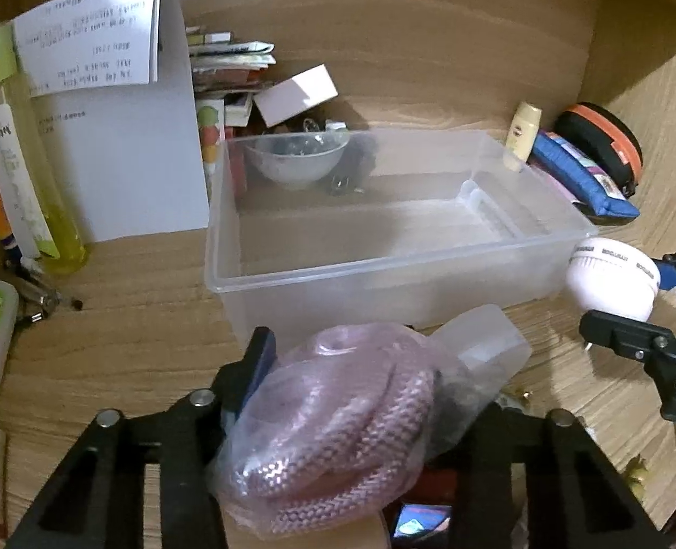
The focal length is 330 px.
The distance between the lens and the surface at (572, 201) is 0.338m.
A straight line from the surface at (580, 374) to the surface at (312, 254) would be 0.233m long.
The photo places the surface at (574, 322) at a depth of 0.226m.
The depth of the surface at (312, 254) exceeds that of the surface at (367, 379) by 0.181m.
The surface at (212, 359) is at a depth of 0.187m.
